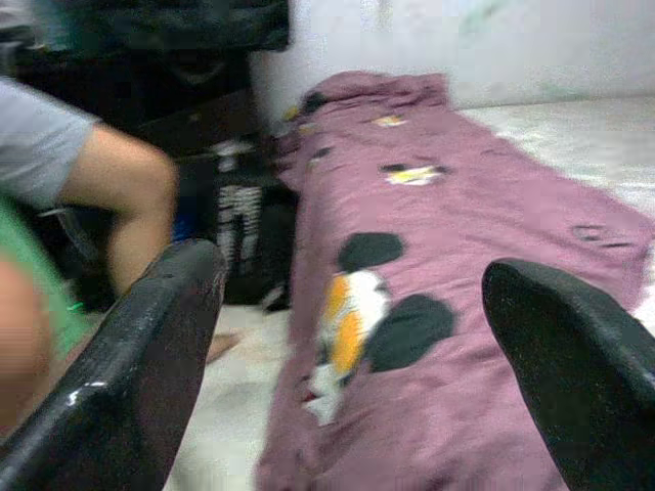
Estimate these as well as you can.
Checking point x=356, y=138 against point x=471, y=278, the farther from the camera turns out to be point x=356, y=138.
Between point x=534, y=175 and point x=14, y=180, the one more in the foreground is point x=14, y=180.
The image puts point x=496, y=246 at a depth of 0.528 m.
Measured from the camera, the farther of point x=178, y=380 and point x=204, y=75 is point x=204, y=75.
